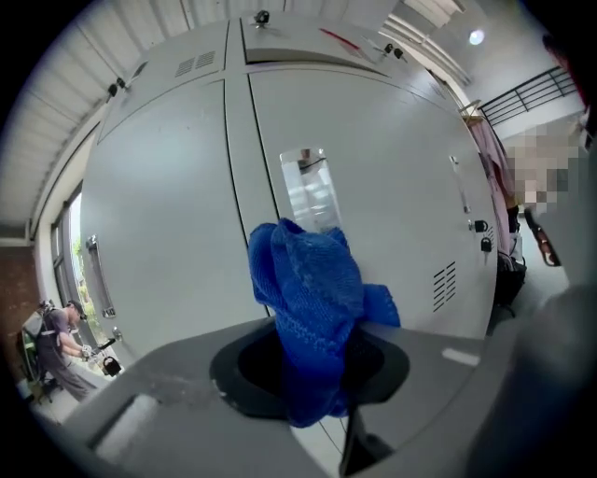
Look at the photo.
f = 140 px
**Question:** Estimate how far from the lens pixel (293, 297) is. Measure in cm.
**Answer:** Looks like 6.9 cm.

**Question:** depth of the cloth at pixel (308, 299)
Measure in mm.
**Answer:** The depth is 67 mm.

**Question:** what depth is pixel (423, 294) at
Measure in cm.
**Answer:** Pixel (423, 294) sits about 14.3 cm away.

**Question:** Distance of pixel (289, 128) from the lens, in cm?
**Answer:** The camera is 11.6 cm from pixel (289, 128).

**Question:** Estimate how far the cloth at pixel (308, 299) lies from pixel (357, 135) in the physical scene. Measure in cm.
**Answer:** Roughly 16.7 cm in a straight line.

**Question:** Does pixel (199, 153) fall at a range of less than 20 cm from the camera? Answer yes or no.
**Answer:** Yes.

